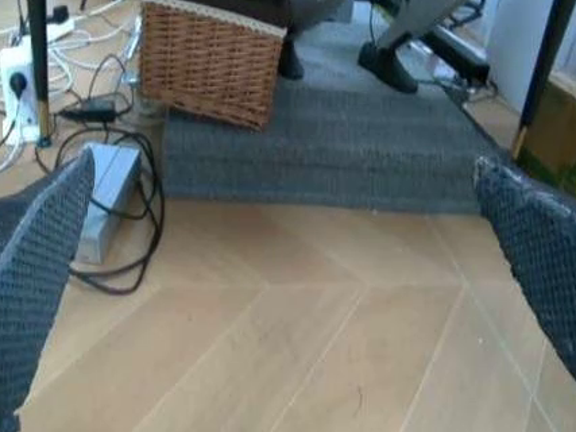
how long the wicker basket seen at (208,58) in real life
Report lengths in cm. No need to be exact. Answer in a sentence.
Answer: Based on the photo, the length of the wicker basket seen at (208,58) is estimated at 28 centimeters.
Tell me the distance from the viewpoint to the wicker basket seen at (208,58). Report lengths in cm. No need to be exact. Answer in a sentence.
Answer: Along the camera's viewing axis, the wicker basket seen at (208,58) is 93 centimeters out.
